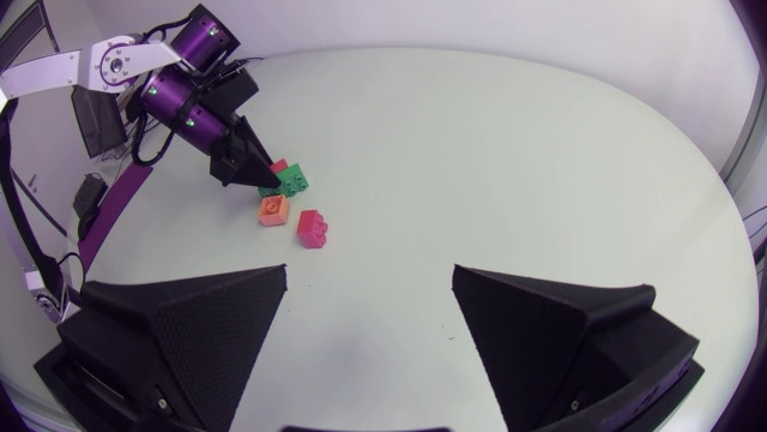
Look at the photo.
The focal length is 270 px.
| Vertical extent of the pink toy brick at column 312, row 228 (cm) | 2.8 |
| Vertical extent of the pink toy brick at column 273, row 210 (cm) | 2.0 |
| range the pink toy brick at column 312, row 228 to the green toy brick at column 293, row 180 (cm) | 8.8 |
